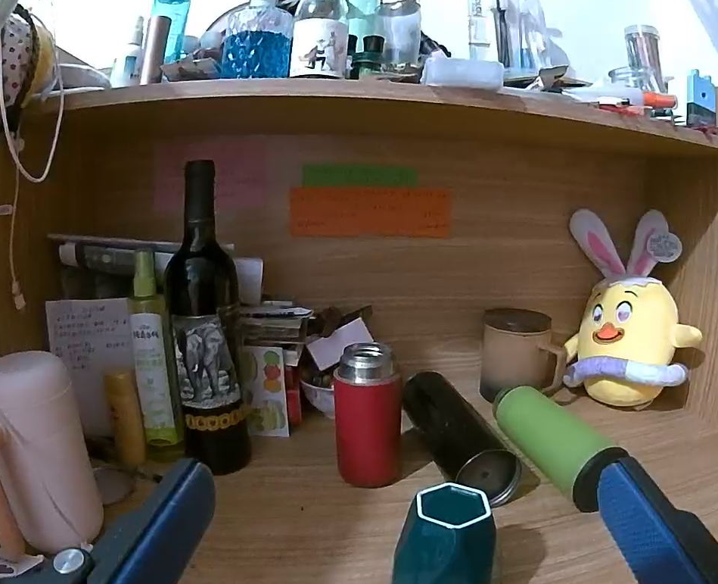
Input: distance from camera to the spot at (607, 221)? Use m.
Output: ~0.62 metres
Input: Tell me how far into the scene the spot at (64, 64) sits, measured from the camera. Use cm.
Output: ~34 centimetres
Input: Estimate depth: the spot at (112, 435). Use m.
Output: ~0.43 metres
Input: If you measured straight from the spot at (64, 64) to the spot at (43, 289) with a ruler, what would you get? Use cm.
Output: ~22 centimetres
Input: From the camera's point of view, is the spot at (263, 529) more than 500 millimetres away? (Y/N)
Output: N
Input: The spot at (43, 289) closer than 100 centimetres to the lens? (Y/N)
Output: Y
